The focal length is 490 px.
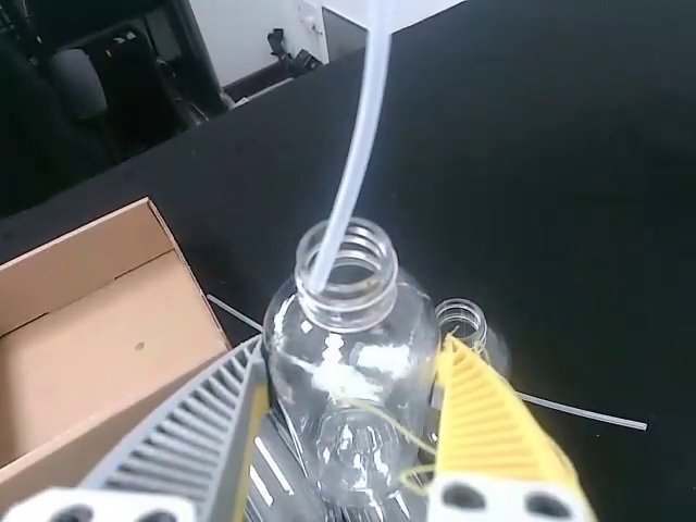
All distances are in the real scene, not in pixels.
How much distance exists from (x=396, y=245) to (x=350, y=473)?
0.244 metres

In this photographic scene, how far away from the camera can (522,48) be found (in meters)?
0.488

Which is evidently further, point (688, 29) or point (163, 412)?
point (688, 29)

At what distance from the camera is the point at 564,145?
0.393m

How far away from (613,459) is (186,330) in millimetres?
265

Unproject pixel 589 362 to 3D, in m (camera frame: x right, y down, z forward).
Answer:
(0.143, 0.062, 0.279)

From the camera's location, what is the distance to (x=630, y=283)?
1.001 feet

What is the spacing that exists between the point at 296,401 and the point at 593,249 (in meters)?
0.278

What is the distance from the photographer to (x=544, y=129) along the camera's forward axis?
0.409 meters

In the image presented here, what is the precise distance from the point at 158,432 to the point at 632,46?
20.71 inches

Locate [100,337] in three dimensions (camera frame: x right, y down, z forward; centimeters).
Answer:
(-16.7, 6.0, 35.2)

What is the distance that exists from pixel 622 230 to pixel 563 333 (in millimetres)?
93

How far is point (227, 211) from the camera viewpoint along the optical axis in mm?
420

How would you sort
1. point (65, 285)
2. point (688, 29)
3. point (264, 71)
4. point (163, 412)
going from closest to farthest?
point (163, 412)
point (65, 285)
point (688, 29)
point (264, 71)

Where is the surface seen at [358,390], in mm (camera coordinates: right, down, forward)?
(5, 31, 109)

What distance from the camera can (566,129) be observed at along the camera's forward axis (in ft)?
1.324

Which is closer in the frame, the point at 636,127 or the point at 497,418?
the point at 497,418

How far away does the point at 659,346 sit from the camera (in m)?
0.277

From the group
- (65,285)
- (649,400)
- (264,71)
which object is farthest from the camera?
(264,71)

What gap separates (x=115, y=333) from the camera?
13.89 inches

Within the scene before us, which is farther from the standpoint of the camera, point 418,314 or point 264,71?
point 264,71

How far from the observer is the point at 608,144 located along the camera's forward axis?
384 millimetres

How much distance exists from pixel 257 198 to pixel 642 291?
11.42 inches
